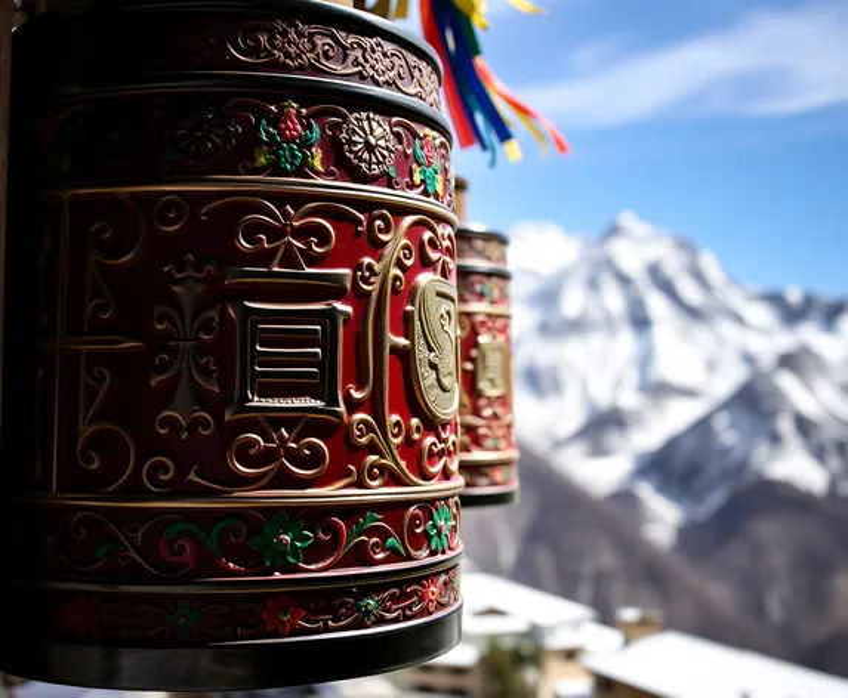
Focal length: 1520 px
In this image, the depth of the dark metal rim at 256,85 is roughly 42.7 inches.
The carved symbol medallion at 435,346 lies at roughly 46.0 inches from the camera.
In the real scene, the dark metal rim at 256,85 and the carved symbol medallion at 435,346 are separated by 9.6 inches, point to point.
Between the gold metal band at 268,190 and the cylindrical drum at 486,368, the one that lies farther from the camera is the cylindrical drum.
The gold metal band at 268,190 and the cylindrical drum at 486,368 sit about 42.6 inches from each other.
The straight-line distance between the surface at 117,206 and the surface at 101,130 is 2.3 inches.
